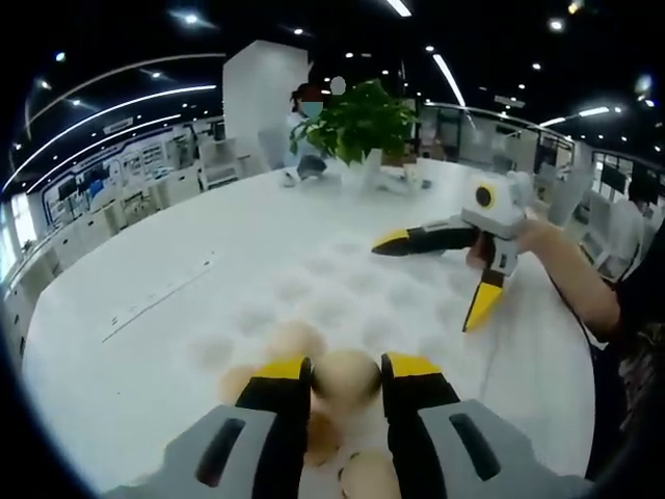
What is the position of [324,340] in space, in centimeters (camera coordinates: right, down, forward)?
(-1.3, 7.1, 17.0)

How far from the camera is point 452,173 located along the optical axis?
99.8cm

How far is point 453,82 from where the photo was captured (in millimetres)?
3560

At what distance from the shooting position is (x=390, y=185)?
640mm

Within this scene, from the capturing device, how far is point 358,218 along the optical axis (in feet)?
1.490

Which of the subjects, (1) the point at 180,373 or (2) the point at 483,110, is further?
(2) the point at 483,110

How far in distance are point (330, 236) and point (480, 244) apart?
24.7 centimetres

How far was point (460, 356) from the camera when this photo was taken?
0.479ft

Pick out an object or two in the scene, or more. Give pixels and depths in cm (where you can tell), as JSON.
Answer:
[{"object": "green potted plant", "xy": [358, 116], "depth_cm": 51.6}, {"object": "white bench", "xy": [135, 270]}, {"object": "white egg tray", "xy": [312, 296], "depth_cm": 21.8}]

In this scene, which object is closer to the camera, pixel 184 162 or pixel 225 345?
pixel 225 345

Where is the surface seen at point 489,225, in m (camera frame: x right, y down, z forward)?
(0.165, -0.032, 0.202)

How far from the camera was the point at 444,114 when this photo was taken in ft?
14.644

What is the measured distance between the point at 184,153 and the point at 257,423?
3.460 meters

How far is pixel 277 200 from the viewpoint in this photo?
1.972ft

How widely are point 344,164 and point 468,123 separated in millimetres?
5807

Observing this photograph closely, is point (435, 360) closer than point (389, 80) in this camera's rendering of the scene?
Yes

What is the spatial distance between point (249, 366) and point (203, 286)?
0.201 m

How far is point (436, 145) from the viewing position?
4912 millimetres
